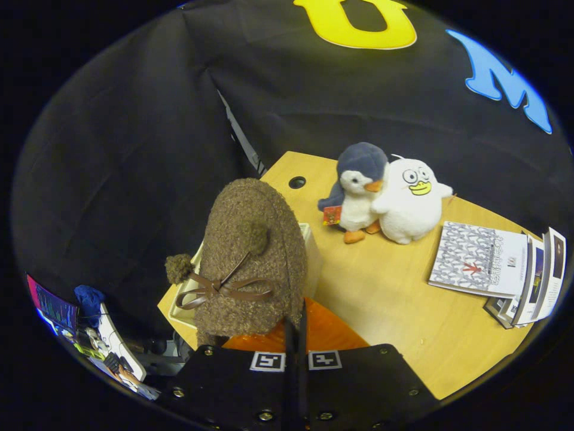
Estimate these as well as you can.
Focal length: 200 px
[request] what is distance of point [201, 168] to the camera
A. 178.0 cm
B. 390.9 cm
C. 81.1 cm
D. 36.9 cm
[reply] C
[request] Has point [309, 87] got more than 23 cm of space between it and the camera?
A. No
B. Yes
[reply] B
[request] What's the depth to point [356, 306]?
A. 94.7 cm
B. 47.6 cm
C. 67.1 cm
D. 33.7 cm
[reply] D
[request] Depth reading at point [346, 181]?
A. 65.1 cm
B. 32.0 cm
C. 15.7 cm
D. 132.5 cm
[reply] B
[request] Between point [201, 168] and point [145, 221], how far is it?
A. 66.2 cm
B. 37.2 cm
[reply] B
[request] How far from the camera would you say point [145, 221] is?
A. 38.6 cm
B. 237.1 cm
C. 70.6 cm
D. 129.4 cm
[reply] C
